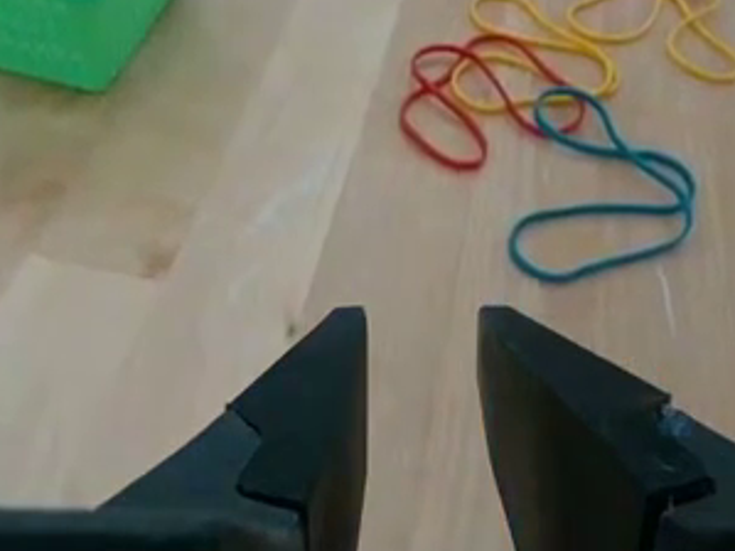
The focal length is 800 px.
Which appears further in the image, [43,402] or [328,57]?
[328,57]

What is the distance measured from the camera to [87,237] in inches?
10.51

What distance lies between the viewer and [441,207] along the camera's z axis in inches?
11.43

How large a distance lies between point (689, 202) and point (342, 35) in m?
0.16

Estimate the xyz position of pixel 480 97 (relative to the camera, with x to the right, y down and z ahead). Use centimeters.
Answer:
(4.7, -7.4, 32.8)

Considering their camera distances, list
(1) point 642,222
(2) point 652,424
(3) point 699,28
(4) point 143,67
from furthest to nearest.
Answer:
(3) point 699,28, (4) point 143,67, (1) point 642,222, (2) point 652,424

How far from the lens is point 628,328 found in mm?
266

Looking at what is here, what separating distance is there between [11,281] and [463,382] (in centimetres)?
14.7

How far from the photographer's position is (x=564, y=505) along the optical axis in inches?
3.06

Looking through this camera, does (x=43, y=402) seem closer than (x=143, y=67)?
Yes

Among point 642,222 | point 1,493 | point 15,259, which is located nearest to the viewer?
point 1,493

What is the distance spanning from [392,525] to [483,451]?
3.5 centimetres

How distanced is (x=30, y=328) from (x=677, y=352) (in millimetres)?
205

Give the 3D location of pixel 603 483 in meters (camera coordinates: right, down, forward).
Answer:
(0.020, 0.017, 0.069)

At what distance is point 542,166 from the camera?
0.31 m

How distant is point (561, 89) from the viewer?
335 mm

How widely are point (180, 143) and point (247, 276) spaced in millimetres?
67

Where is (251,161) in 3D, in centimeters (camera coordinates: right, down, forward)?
(-4.3, -4.3, 29.5)

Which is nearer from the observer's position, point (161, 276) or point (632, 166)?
point (161, 276)

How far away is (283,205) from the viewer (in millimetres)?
283

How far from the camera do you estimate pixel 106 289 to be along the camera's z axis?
256 mm

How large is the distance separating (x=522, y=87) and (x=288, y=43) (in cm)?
10.2

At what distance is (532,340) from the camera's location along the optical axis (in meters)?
0.09
